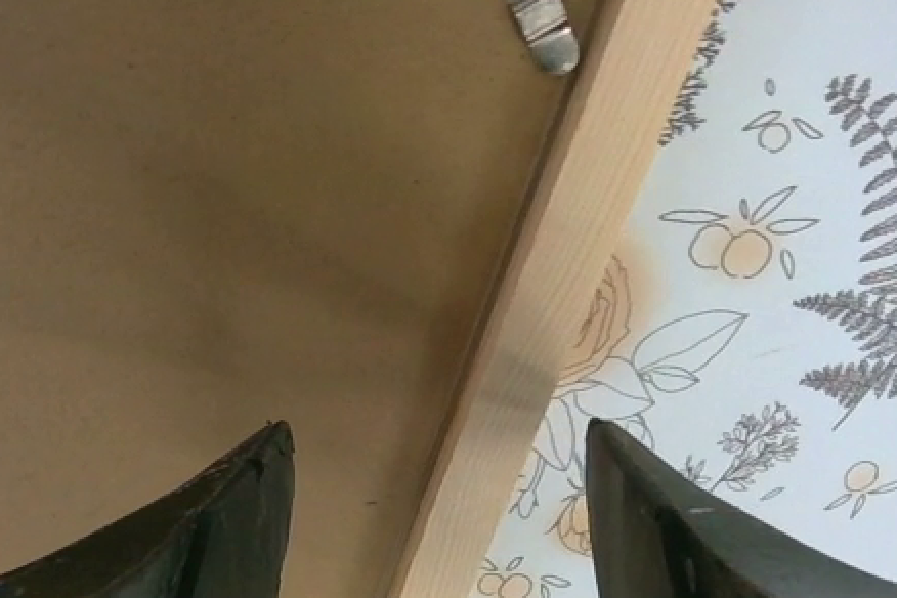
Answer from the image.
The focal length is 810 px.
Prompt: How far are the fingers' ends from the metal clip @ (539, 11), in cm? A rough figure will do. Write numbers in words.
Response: Eight centimetres

